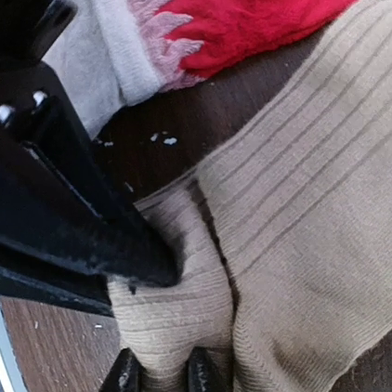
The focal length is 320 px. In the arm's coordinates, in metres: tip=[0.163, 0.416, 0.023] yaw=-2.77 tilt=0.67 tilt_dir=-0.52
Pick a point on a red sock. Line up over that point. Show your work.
Red sock: at (266, 10)
Spot straight below the gripper: (163, 362)
Gap right in the picture ~ 0.039 m
Gap up in the picture ~ 0.116 m
Picture right, in the arm's axes = (cos(yaw), sin(yaw)) = (cos(-2.77), sin(-2.77)) = (-0.932, -0.363)
Picture up, in the arm's axes = (-sin(yaw), cos(yaw)) = (0.363, -0.932)
Move = gap right * picture right + gap up * picture up = 0.039 * (-0.932, -0.363) + 0.116 * (0.363, -0.932) = (0.006, -0.122) m
Target = tip + move = (0.163, 0.416) + (0.006, -0.122) = (0.169, 0.294) m
Length of the move = sqrt(0.006**2 + (-0.122)**2) = 0.122 m
Lined up already (within 0.02 m)? 0.122 >= 0.02, so no
